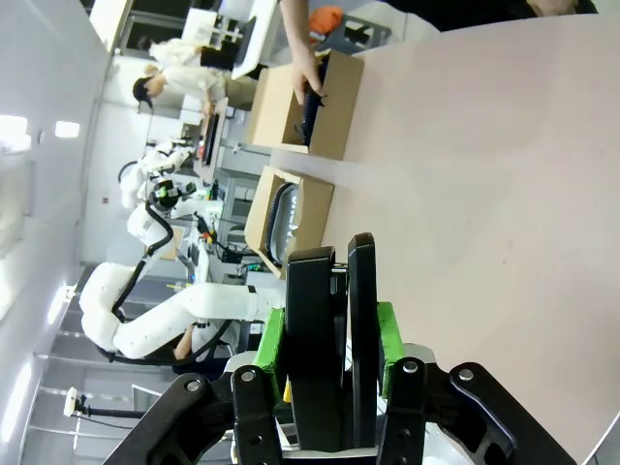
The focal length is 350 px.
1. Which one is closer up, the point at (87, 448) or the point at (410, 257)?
The point at (410, 257) is the nearer one.
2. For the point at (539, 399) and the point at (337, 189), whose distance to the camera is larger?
The more distant is the point at (337, 189).
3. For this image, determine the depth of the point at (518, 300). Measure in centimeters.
38.2 centimeters, roughly.
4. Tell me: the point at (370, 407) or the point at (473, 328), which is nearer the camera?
The point at (370, 407) is nearer the lens.
